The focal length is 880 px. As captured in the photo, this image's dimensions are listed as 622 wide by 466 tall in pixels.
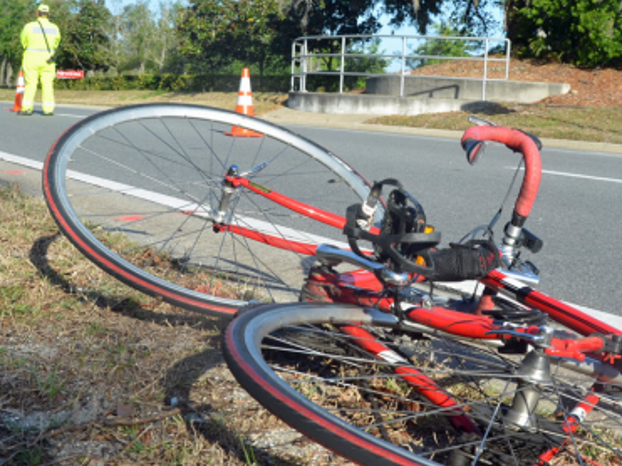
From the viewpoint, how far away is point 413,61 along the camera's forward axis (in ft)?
69.8

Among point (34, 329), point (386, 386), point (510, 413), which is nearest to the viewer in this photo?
point (510, 413)

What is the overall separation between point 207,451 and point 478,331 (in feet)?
2.40

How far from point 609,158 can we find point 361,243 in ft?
24.3

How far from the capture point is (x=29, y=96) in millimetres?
15421

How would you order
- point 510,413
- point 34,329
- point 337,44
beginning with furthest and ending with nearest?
1. point 337,44
2. point 34,329
3. point 510,413

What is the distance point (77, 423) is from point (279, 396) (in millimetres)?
815

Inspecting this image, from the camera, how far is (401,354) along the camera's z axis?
2.34 meters

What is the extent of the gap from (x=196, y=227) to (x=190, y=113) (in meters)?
1.42

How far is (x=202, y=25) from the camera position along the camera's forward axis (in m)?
31.0

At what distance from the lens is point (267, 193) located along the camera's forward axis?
3170 millimetres

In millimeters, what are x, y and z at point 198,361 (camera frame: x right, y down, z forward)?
(-341, 389, 2674)

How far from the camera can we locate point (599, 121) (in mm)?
15390

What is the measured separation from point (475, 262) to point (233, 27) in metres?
29.0

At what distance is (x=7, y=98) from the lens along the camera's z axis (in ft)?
98.1

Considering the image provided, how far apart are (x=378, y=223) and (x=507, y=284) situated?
0.54m

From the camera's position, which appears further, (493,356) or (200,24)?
(200,24)

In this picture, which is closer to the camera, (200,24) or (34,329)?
(34,329)

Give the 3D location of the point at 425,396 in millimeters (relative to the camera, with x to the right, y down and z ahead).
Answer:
(291, 418, 2263)

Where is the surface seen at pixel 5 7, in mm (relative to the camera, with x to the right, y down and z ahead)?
(-23802, -17587, 68454)

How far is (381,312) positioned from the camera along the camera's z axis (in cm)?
230

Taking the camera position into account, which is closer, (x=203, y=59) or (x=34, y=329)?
(x=34, y=329)

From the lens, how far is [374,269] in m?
2.37
